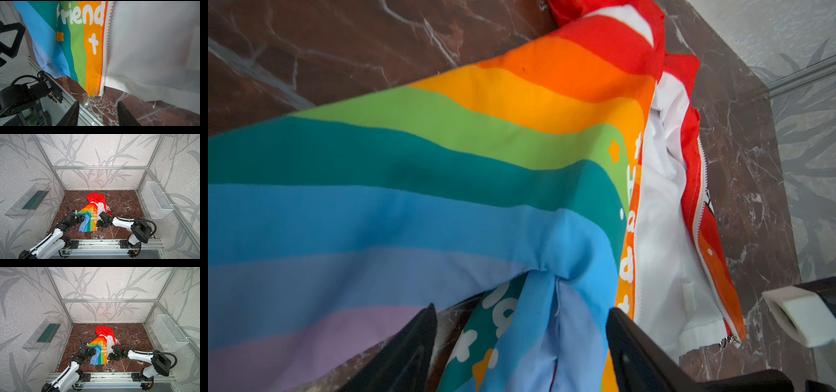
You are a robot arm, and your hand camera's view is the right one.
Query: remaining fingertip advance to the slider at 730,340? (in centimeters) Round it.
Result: I'd say 13 cm.
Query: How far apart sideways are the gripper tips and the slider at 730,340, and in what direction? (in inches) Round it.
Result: 12 in to the right or so.
